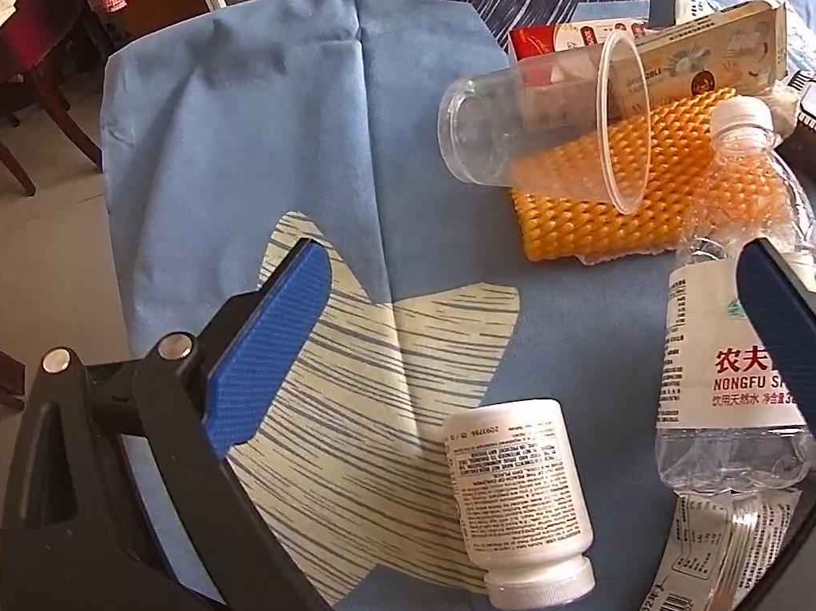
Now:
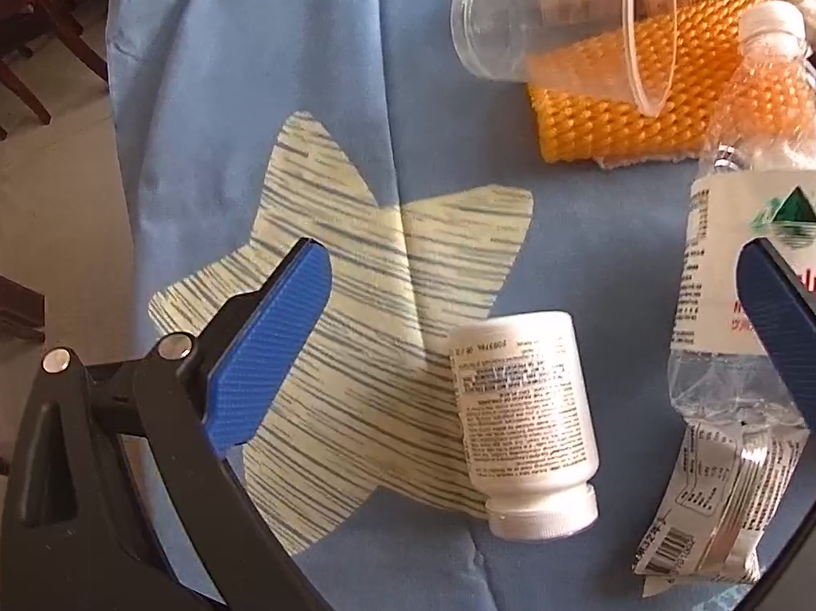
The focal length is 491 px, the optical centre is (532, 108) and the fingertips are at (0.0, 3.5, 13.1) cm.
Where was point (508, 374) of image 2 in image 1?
[501, 456]
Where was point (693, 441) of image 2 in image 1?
[684, 512]
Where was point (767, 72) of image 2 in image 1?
[738, 165]
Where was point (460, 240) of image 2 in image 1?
[451, 336]
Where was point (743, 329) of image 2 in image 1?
[724, 405]
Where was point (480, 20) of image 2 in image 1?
[465, 128]
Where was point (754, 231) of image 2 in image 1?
[728, 314]
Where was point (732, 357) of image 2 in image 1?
[715, 431]
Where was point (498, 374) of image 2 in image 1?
[492, 457]
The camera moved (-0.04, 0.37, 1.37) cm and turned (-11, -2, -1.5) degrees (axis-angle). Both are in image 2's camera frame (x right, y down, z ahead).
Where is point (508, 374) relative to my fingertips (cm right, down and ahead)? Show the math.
Same point in image 1: (501, 456)
Lens distortion: too large to triangulate
Depth ≈ 14.1 cm
Right of the camera ≈ -0.8 cm
Down from the camera ≈ 8.5 cm
From the fingertips = (right, down, depth) − fingertips = (-0.8, 8.5, 14.1) − (0.0, 3.5, 13.1) = (-0.8, 5.0, 1.0) cm
Between the fingers? no
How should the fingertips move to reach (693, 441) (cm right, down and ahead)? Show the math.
Same point in image 1: (684, 512)
Lens distortion: too large to triangulate
Depth ≈ 14.6 cm
Right of the camera ≈ 6.1 cm
Down from the camera ≈ 12.6 cm
From the fingertips = (right, down, depth) − fingertips = (6.1, 12.6, 14.6) − (0.0, 3.5, 13.1) = (6.1, 9.1, 1.5) cm
Between the fingers? no
